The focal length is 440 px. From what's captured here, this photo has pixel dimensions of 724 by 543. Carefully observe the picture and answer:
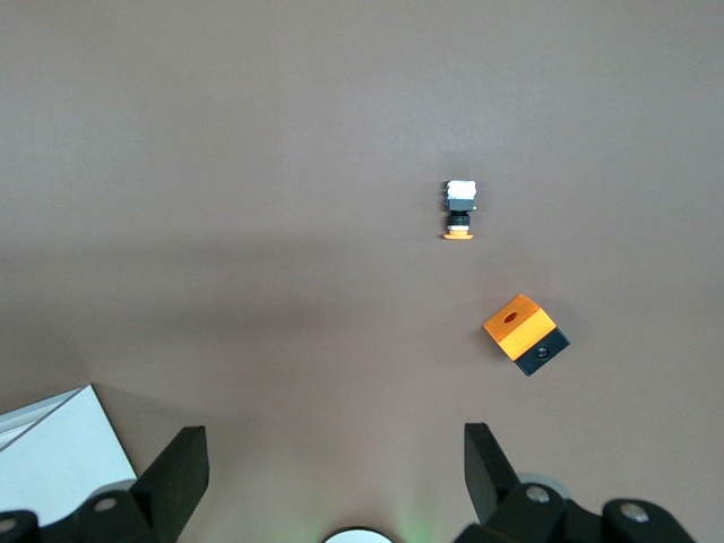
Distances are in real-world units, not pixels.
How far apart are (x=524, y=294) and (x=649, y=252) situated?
18.4 cm

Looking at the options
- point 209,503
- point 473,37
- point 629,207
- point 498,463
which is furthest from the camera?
point 209,503

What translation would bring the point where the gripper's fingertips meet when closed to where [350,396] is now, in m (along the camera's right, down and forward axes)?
(-0.011, 0.125, 0.491)

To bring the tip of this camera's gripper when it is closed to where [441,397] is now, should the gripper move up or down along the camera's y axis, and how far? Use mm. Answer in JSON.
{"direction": "down", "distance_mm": 127}

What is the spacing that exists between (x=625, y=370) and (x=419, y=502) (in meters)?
0.38

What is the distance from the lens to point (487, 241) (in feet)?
1.99

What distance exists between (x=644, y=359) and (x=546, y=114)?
0.39m

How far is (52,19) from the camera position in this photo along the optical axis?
0.55 metres

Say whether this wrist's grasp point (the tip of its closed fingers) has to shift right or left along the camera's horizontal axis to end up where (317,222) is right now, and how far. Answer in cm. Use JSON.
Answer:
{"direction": "left", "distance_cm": 5.4}

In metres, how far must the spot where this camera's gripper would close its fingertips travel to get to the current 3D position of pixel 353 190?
0.46

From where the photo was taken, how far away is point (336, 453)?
2.217 ft

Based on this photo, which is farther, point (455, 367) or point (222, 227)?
point (455, 367)

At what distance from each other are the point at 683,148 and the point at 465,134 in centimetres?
29.5

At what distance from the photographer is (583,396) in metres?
0.66

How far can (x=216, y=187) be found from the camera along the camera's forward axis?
59.0cm

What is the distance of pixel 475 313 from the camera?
629mm

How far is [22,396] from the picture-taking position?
0.65m

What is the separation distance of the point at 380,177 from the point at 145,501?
0.52 m

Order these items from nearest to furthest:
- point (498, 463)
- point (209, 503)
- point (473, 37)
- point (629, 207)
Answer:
point (498, 463)
point (473, 37)
point (629, 207)
point (209, 503)

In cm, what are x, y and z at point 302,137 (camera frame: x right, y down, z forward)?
(-8.2, -17.9, 57.7)

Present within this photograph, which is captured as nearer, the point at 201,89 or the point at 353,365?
the point at 201,89

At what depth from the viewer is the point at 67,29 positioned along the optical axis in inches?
21.55

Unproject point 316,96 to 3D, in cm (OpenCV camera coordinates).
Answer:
(-6.3, -22.9, 56.6)

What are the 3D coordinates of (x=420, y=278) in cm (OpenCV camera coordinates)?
(7.8, 0.8, 61.8)

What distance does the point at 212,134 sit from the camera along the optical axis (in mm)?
575

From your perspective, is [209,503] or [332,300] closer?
[332,300]

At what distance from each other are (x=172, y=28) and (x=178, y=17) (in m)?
0.01
